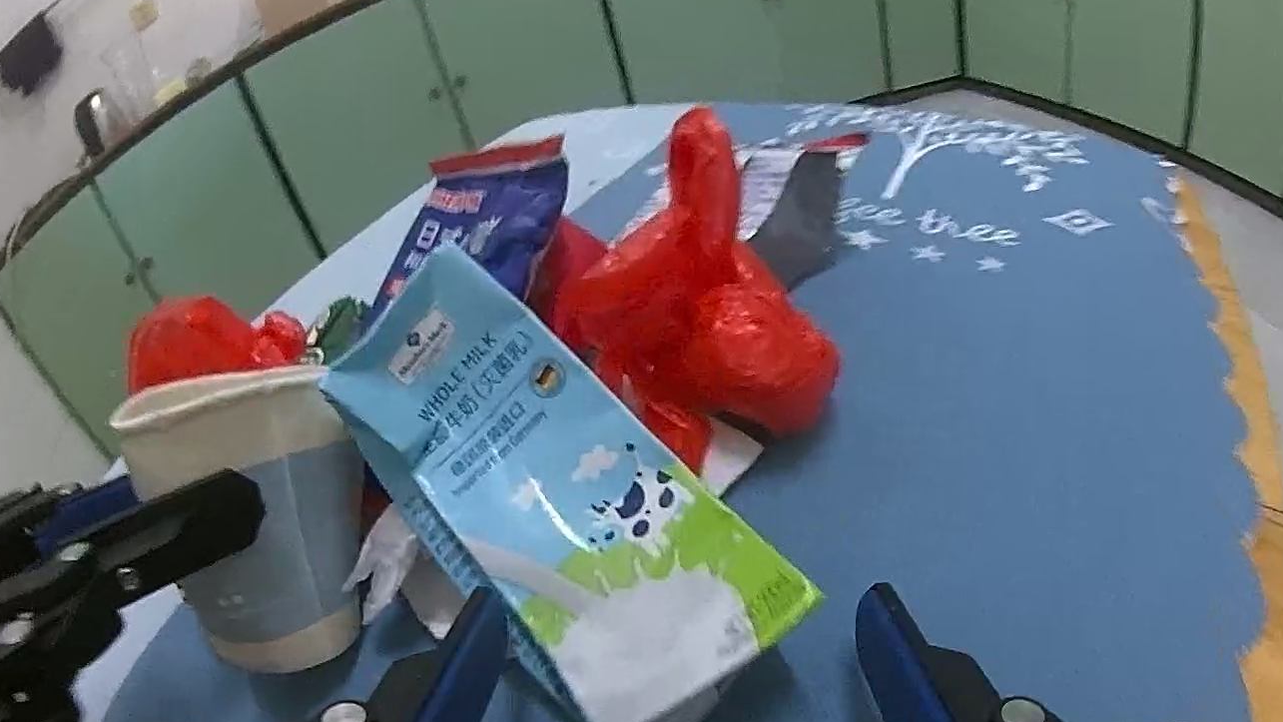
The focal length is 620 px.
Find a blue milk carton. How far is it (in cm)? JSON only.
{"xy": [571, 512], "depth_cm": 11.9}
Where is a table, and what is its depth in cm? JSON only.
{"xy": [1030, 402], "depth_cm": 16.9}
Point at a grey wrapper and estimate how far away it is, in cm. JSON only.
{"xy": [801, 213], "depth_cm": 21.8}
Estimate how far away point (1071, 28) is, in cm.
135.6
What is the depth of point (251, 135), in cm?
102.0
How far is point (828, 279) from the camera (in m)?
0.232
